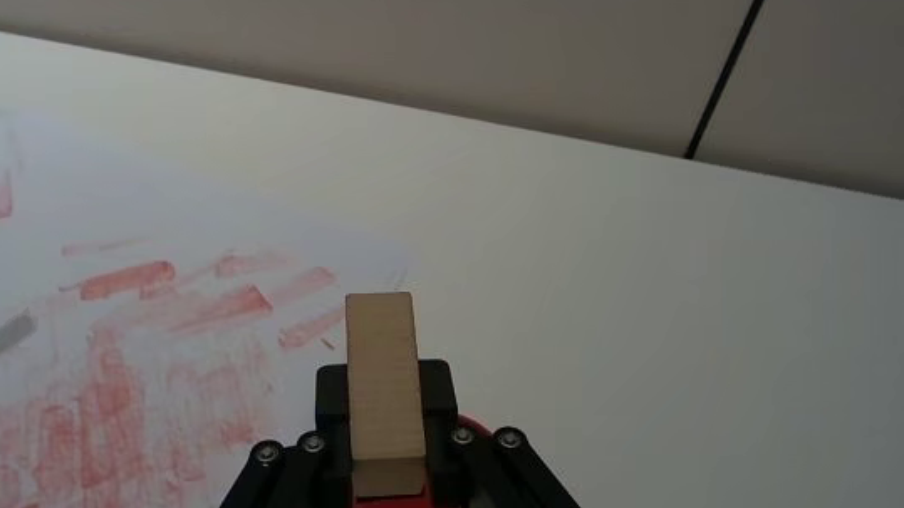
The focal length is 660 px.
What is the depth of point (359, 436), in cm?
15.7
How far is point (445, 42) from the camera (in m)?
0.354
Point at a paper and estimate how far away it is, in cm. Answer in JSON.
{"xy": [59, 460], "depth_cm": 25.6}
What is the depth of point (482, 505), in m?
0.140
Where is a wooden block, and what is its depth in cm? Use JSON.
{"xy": [384, 359], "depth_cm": 16.7}
